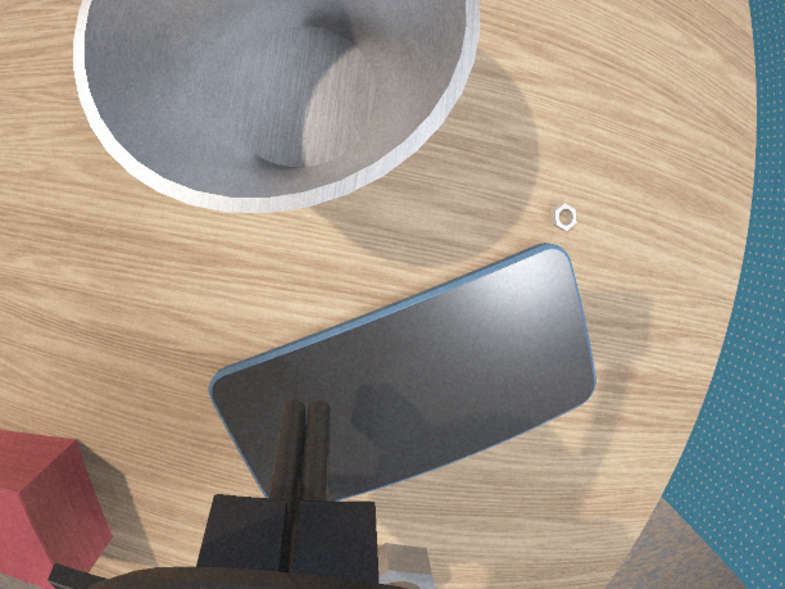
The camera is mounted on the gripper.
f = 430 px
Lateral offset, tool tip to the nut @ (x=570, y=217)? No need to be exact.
Right by 0.10 m.
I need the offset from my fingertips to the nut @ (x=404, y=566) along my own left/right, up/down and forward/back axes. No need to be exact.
Right by 0.04 m, down by 0.10 m, back by 0.00 m.
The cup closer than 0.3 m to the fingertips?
Yes.
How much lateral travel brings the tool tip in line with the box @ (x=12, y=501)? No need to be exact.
Left by 0.13 m.
